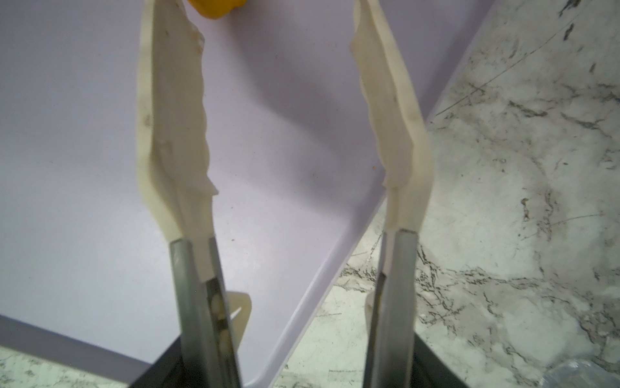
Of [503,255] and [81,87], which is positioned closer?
[81,87]

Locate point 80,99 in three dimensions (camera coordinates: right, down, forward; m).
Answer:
(-0.122, -0.045, 0.120)

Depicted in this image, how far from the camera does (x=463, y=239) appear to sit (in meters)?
0.17

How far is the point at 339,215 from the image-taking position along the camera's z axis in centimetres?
15.0

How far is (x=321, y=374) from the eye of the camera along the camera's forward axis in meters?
0.19

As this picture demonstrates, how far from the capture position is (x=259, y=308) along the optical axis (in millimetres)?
164

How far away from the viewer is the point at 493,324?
0.19 meters

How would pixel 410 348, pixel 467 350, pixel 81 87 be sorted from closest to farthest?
pixel 410 348 → pixel 81 87 → pixel 467 350

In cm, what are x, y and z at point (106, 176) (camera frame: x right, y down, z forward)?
(-11.8, -0.6, 13.1)

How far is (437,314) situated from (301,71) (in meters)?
0.21

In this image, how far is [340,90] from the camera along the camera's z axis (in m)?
0.13

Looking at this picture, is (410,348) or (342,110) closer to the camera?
(410,348)

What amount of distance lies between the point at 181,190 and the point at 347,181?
101 millimetres

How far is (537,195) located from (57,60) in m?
0.32

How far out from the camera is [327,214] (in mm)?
149

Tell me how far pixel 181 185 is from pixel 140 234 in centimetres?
9.8

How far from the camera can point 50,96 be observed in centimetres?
11.8

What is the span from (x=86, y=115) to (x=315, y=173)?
13.5cm

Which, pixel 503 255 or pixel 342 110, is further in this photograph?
pixel 503 255

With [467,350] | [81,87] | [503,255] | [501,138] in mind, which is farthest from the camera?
[467,350]

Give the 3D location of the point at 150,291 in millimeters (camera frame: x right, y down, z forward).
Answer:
(-106, 70, 153)

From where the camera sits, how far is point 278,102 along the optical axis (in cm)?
12.9

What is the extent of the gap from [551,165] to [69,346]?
1.215ft
